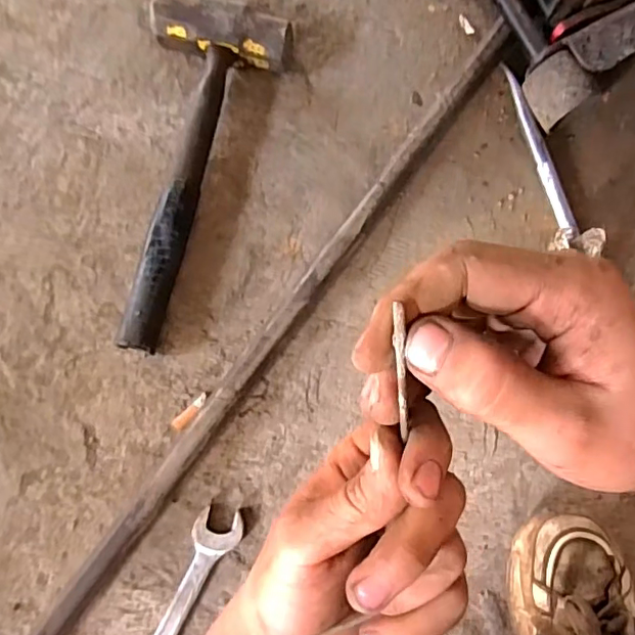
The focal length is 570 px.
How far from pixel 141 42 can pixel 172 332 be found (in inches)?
10.73

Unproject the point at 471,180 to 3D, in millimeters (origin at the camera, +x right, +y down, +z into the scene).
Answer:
(155, -133, 562)

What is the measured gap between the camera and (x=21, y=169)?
0.570m

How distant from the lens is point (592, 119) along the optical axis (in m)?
0.575

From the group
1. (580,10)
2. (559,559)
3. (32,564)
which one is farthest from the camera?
(580,10)

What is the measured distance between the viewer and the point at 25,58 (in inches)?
23.38

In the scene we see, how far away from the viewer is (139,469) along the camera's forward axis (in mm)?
513

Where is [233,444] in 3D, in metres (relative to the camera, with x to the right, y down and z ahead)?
(-0.070, 0.115, 0.517)

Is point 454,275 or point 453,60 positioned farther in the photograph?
point 453,60

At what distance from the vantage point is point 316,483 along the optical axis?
0.229 metres

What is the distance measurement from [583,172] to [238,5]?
0.355 m

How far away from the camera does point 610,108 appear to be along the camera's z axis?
57.9cm

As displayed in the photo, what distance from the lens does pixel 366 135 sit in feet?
1.882

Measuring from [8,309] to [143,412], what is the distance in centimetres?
14.1

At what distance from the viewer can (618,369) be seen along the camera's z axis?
16.3 centimetres

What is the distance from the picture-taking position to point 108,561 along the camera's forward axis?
0.481 metres

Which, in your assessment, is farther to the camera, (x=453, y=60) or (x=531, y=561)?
(x=453, y=60)

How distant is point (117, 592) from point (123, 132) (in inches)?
15.83

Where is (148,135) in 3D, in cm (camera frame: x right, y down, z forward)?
(-14.5, -16.0, 57.5)

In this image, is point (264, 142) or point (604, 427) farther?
point (264, 142)

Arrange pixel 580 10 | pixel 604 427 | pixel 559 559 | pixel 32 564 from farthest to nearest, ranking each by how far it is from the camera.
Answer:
pixel 580 10 → pixel 32 564 → pixel 559 559 → pixel 604 427

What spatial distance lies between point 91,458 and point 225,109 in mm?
335

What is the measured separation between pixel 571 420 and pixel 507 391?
0.077 ft
